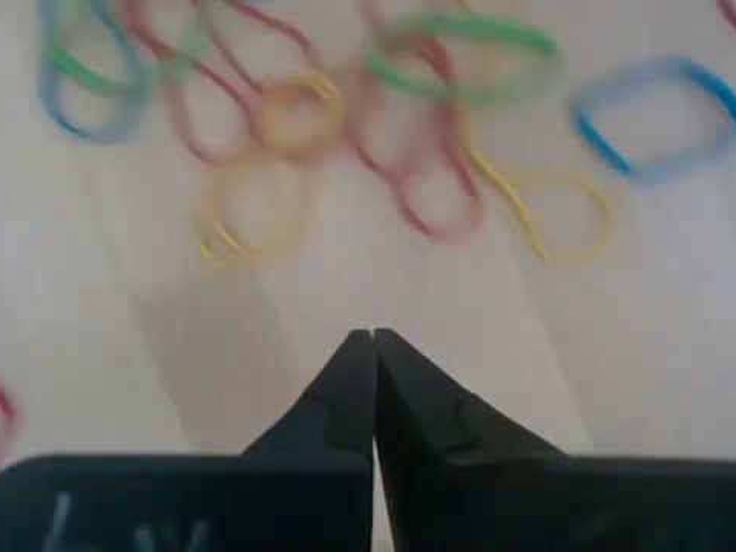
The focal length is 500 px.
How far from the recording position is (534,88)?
20.3 centimetres

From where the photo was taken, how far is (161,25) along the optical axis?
0.18m

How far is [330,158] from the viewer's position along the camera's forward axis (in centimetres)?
18.7

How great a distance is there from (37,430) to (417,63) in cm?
19.6

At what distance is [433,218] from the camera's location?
0.19 meters

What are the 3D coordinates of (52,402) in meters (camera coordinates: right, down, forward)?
(-0.113, 0.045, 0.168)

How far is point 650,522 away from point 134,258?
174mm

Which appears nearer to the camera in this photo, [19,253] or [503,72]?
[19,253]

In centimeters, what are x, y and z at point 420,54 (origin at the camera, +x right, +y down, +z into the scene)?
(2.0, -8.6, 19.4)

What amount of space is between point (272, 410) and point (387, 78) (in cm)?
13.2

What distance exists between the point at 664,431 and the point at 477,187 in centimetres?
12.4

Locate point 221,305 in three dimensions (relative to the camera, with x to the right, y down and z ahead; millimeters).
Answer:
(-54, 11, 179)

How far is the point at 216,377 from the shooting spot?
0.586ft

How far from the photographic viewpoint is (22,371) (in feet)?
0.55

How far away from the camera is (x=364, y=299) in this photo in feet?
0.62

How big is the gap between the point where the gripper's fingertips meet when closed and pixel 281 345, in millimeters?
81

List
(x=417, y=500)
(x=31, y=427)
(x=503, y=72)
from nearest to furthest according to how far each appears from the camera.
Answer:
(x=417, y=500) → (x=31, y=427) → (x=503, y=72)

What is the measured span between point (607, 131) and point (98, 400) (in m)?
0.22

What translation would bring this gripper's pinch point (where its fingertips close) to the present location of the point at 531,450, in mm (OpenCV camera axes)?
(19, 3, -48)

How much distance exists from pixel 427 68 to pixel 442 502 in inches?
6.74

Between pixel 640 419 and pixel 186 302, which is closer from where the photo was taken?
pixel 186 302

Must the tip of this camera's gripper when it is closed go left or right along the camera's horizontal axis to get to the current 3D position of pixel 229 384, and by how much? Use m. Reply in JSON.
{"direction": "left", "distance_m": 0.051}

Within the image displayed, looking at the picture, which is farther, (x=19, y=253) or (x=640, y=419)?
(x=640, y=419)

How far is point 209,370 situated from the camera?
17.8 centimetres

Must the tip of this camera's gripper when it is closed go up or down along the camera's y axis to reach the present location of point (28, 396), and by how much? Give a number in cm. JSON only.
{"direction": "down", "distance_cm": 2.5}

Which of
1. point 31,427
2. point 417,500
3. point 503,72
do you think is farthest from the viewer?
point 503,72

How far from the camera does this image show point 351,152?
0.619 feet
